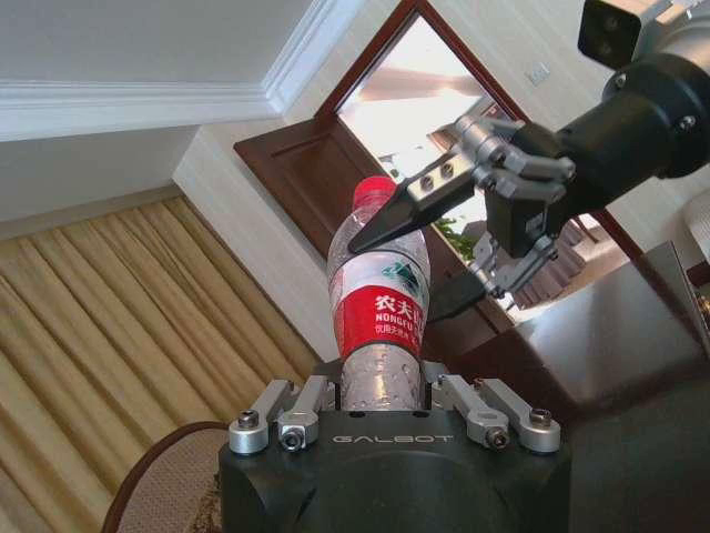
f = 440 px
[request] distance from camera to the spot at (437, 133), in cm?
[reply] 258.4 cm
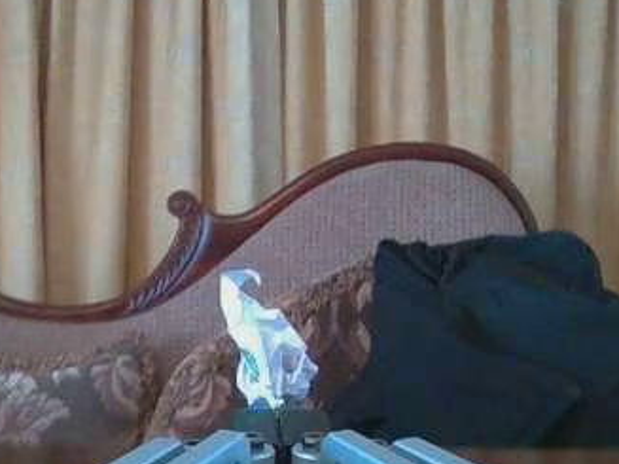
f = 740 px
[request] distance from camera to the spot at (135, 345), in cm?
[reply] 151.5 cm
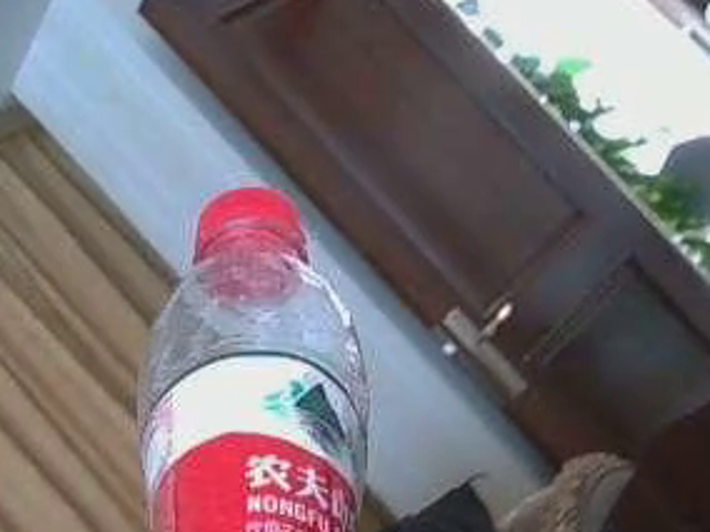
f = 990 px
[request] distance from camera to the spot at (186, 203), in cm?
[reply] 252.7 cm
